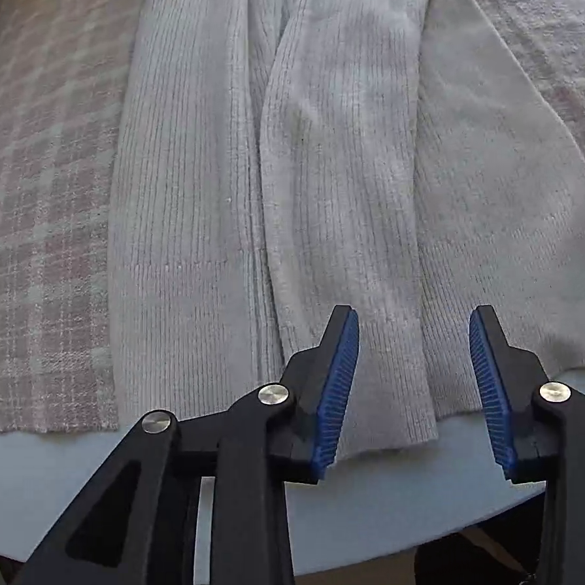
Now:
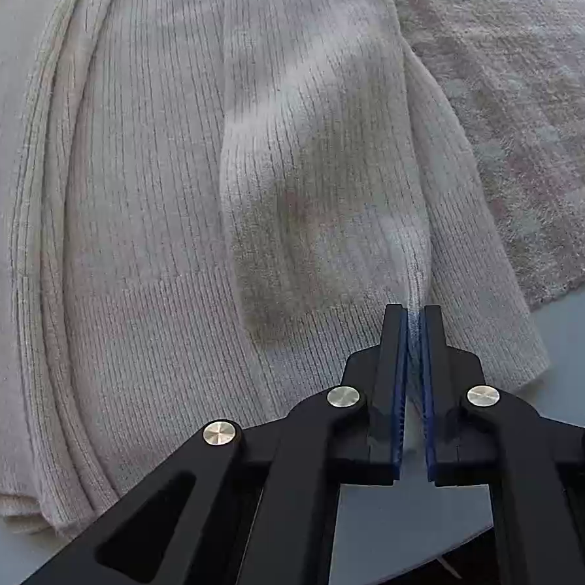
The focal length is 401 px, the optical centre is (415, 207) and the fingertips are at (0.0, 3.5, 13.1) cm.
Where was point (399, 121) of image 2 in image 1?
[539, 157]
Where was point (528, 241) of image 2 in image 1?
out of view
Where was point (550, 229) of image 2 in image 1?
out of view
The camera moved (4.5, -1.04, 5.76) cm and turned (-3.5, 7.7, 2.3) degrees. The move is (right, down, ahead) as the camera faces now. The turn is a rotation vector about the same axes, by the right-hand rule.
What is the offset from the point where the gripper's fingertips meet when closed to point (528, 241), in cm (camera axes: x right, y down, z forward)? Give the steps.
Same point in image 1: out of view, so can't triangulate
Depth by eye ≈ 16.2 cm
Right of the camera = (x − centre x) × depth ÷ focal length = (528 − 415) × 16.2 ÷ 401 = 4.6 cm
Down from the camera = (y − centre y) × depth ÷ focal length = (241 − 207) × 16.2 ÷ 401 = 1.4 cm
From the fingertips = (right, down, depth) − fingertips = (4.6, 1.4, 16.2) − (0.0, 3.5, 13.1) = (4.6, -2.1, 3.1) cm
Between the fingers? no
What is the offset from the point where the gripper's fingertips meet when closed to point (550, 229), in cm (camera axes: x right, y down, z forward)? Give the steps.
Same point in image 1: out of view, so can't triangulate
Depth by eye ≈ 16.8 cm
Right of the camera ≈ 5.9 cm
Down from the camera ≈ 0.9 cm
From the fingertips = (right, down, depth) − fingertips = (5.9, 0.9, 16.8) − (0.0, 3.5, 13.1) = (5.9, -2.6, 3.7) cm
Between the fingers? no
